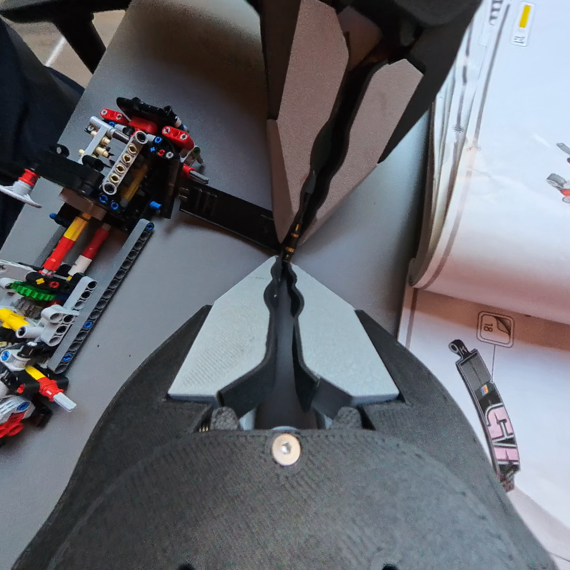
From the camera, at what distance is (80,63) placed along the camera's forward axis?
1451 mm

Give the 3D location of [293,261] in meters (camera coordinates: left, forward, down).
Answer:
(-0.006, 0.158, -0.016)

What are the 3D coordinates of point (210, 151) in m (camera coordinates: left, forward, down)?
(0.060, 0.193, -0.108)

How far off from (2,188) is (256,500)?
21.4 cm

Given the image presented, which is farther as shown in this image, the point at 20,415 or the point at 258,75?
the point at 258,75

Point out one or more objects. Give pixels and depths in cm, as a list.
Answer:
- open instruction booklet (508, 215): 10.3 cm
- long black curved panel (225, 210): 16.4 cm

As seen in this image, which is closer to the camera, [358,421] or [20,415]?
[358,421]

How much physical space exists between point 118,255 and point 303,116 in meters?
0.154

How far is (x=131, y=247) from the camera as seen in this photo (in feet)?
0.568

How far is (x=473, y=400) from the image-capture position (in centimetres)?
11.8

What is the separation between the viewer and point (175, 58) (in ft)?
0.745

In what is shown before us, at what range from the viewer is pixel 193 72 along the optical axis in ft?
0.715

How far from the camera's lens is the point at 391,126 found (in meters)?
0.121

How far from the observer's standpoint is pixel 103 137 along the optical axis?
0.562 ft

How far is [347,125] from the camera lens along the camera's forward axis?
11.7cm

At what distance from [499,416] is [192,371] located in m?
0.142

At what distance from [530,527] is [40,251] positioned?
34.9cm
